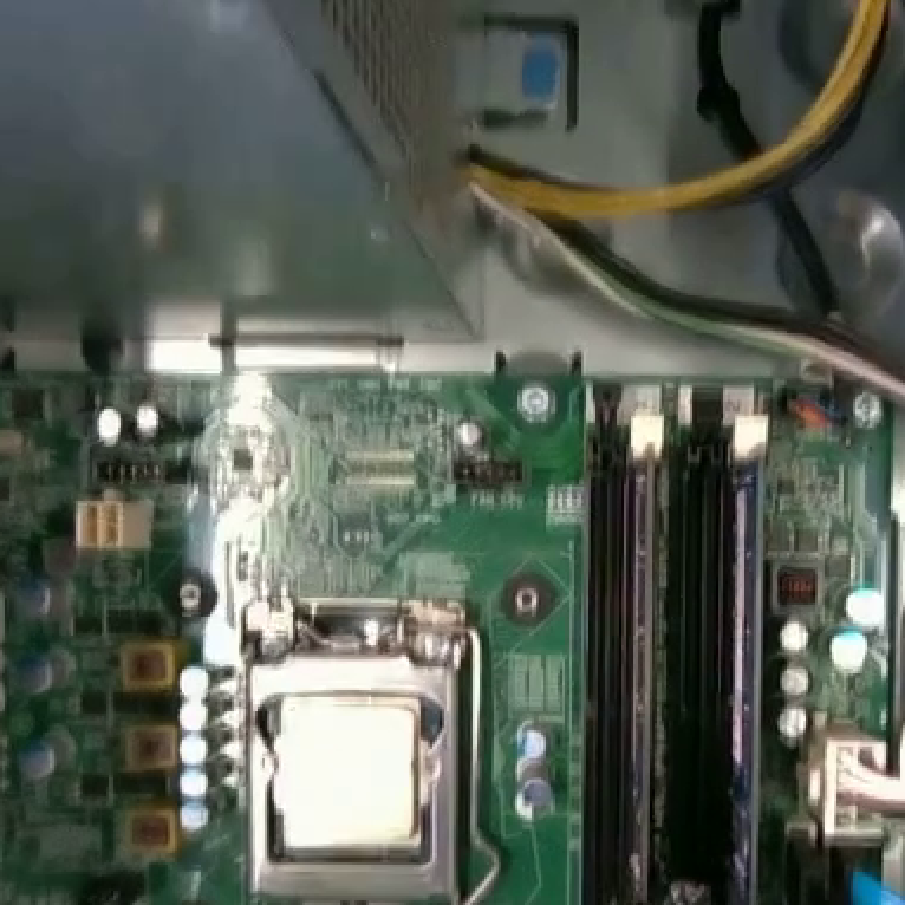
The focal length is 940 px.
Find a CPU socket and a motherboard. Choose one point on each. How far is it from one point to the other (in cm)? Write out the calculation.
CPU socket: pixel (353, 759), depth: about 20.3 cm
Motherboard: pixel (284, 702), depth: about 20.3 cm
Difference in the image plane: about 1.9 cm
Depth difference = 20.3 - 20.3 = 0.0 cm
Straight-line distance = sqrt(difference in the image plane^2 + depth difference^2) = sqrt(1.9^2 + 0.0^2) = 1.9 cm
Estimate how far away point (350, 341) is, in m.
0.209
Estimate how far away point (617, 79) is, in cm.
21.5
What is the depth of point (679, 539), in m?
0.202
